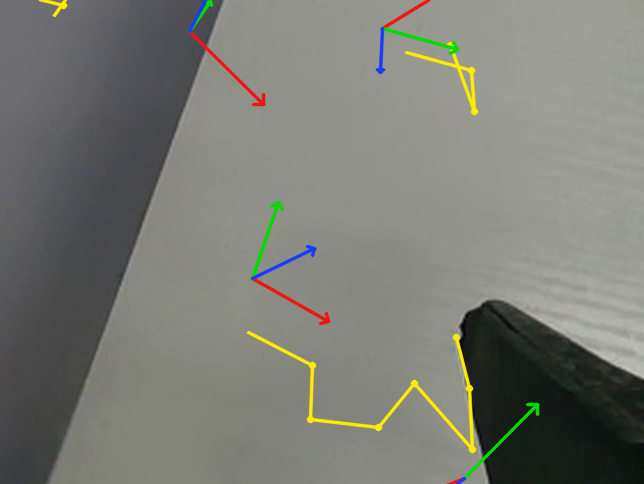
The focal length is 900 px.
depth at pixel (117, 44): 304 mm
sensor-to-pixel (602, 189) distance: 239 mm
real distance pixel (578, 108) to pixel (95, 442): 172 mm
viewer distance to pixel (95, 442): 273 mm
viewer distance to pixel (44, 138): 288 mm
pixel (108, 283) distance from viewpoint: 297 mm
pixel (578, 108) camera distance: 247 mm
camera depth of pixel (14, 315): 293 mm
